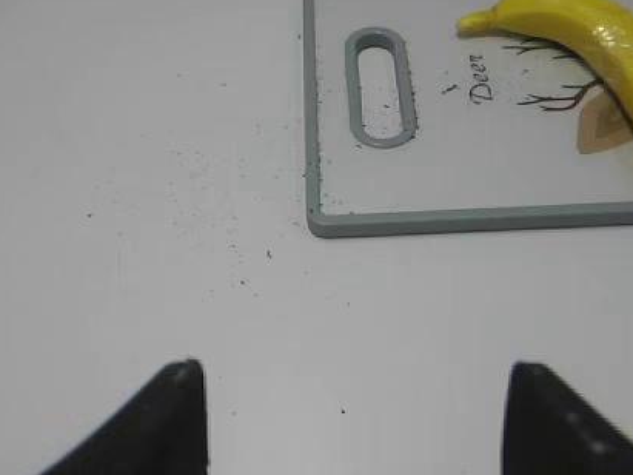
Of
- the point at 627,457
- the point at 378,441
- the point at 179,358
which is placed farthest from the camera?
the point at 179,358

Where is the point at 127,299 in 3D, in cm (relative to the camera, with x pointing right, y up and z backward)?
(-9.6, -3.2, -38.9)

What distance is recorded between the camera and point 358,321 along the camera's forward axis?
370 mm

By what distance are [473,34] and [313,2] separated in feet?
0.38

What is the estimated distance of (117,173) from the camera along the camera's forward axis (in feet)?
1.46

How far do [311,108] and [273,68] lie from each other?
51 mm

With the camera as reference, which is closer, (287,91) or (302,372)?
(302,372)

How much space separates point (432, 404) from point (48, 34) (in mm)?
378

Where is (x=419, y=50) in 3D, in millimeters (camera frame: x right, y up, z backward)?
(67, 122, -489)

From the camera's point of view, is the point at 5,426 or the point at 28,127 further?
the point at 28,127

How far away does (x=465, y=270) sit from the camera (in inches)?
15.14

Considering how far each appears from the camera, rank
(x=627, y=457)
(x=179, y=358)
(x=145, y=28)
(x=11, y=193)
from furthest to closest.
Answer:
(x=145, y=28)
(x=11, y=193)
(x=179, y=358)
(x=627, y=457)

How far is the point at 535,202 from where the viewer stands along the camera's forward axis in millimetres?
401

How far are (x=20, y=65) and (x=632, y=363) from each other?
1.379 feet

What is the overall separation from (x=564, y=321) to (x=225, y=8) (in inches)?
12.88

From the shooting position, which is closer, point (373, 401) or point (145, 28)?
point (373, 401)

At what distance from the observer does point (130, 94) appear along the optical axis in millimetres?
489

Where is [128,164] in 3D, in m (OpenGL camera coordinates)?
(-0.111, 0.043, -0.450)

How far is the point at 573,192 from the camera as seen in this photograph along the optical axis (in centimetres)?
40.4

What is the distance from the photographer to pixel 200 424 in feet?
0.38

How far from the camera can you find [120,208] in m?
0.43

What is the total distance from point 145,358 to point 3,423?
0.07 m

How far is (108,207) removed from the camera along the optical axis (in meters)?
0.43
